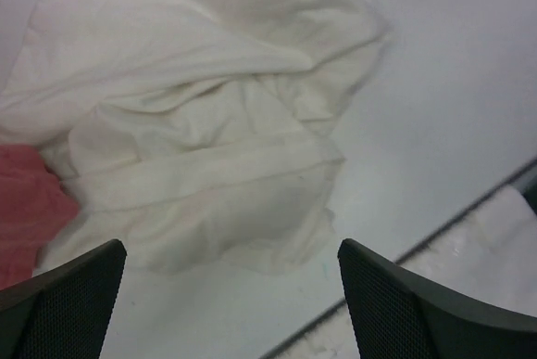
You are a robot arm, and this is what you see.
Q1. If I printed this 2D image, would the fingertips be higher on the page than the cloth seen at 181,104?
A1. No.

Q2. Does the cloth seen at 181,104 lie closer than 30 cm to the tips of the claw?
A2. yes

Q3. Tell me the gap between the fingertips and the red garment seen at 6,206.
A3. It's 14.8 cm.

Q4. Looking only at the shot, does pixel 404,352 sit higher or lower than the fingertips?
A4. In the shot, pixel 404,352 appears lower than the fingertips.

